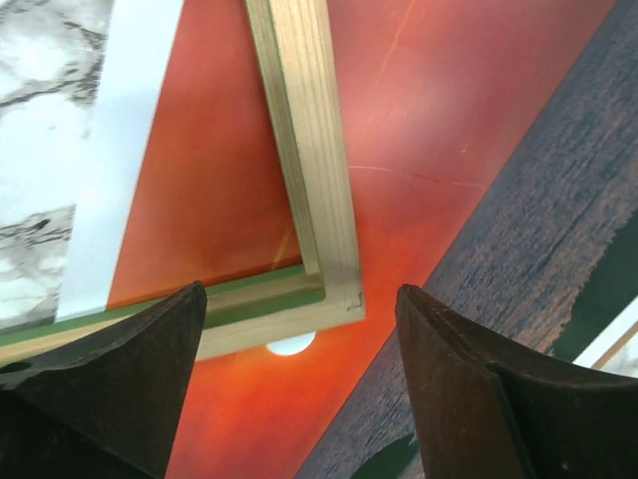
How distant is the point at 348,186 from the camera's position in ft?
0.43

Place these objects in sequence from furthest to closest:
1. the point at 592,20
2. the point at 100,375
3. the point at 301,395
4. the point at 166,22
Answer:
1. the point at 301,395
2. the point at 592,20
3. the point at 166,22
4. the point at 100,375

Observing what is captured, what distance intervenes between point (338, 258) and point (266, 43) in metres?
0.07

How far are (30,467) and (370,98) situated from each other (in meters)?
0.13

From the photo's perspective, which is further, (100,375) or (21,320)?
(21,320)

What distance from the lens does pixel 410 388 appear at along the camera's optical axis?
0.13 m

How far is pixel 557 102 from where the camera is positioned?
0.16 m

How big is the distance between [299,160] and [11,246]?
11.1cm

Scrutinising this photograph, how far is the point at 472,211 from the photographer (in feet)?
0.58

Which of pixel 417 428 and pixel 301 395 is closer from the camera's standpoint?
pixel 417 428

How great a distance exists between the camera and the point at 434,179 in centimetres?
16.3

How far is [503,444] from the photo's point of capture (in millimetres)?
65

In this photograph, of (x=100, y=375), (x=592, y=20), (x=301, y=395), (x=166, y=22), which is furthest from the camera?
(x=301, y=395)

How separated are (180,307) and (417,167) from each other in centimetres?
10.2

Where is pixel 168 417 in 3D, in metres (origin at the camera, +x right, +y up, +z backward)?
(-0.042, -0.050, -0.111)

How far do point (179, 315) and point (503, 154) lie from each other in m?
0.14

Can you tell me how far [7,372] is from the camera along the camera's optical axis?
73mm

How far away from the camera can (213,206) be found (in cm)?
15.0

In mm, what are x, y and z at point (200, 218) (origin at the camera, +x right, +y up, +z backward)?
(-45, 8, -152)

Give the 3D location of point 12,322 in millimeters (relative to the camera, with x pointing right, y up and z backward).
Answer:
(-125, -34, -161)

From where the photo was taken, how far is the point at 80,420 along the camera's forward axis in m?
0.07

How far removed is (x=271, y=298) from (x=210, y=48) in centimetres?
9.0

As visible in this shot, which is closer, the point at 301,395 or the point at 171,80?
the point at 171,80
